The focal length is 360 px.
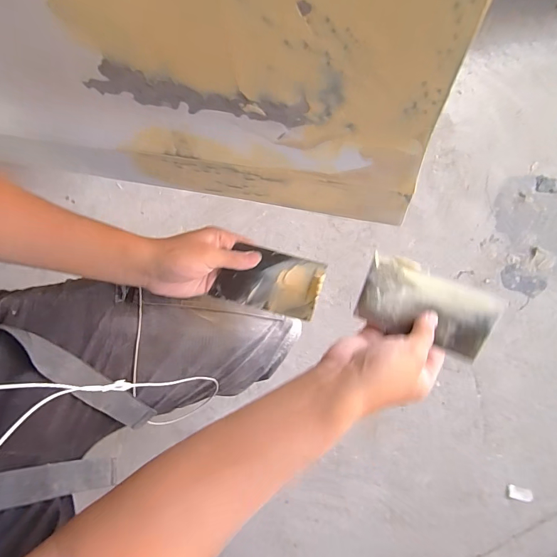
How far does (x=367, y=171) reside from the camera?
14.61 inches

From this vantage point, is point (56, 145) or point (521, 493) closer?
point (56, 145)

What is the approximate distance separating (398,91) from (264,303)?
0.255 m

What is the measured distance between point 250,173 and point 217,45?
0.153m

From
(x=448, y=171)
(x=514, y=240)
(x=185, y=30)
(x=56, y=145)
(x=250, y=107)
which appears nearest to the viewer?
(x=185, y=30)

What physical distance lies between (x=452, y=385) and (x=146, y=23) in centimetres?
72.9

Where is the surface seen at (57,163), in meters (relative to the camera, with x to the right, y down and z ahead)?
(-0.319, -0.166, 0.523)

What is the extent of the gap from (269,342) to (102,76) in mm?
362

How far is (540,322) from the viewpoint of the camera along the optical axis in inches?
29.14

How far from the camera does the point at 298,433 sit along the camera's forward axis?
0.907 feet

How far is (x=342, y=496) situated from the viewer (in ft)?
2.100

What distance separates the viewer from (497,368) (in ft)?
2.319

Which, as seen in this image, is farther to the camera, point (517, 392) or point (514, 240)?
point (514, 240)

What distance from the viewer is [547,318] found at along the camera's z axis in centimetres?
74.1

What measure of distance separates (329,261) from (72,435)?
567mm

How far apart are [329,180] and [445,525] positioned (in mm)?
621

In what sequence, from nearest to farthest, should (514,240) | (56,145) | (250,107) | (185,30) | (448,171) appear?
(185,30) → (250,107) → (56,145) → (514,240) → (448,171)

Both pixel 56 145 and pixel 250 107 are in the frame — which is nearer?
pixel 250 107

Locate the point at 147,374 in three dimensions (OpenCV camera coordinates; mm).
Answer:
(-155, 114, 429)

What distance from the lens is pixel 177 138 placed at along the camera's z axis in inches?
15.74

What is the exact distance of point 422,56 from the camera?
0.244 m

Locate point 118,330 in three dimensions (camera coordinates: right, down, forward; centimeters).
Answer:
(-18.7, 6.1, 42.4)

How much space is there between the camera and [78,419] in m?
0.397
